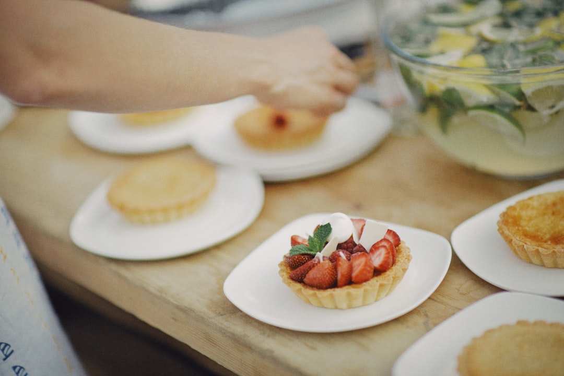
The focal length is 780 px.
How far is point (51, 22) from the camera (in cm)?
64.5
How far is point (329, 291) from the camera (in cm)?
60.0
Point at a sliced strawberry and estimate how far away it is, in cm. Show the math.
Position in the image: (343, 271)
Endpoints: (343, 255), (344, 285)
Apparent size = √((344 - 343)² + (285 - 255)²) = 30 px
Real size ≈ 2.3 cm
Distance = focal length × real size / apparent size = 780 × 2.3 / 30 = 59.8 cm
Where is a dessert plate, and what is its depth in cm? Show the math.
Position in the image: (309, 318)
Endpoints: (225, 292), (445, 274)
Apparent size = √((445 - 225)² + (292 - 274)²) = 221 px
Real size ≈ 18.1 cm
Distance = focal length × real size / apparent size = 780 × 18.1 / 221 = 63.9 cm
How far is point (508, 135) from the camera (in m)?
0.705
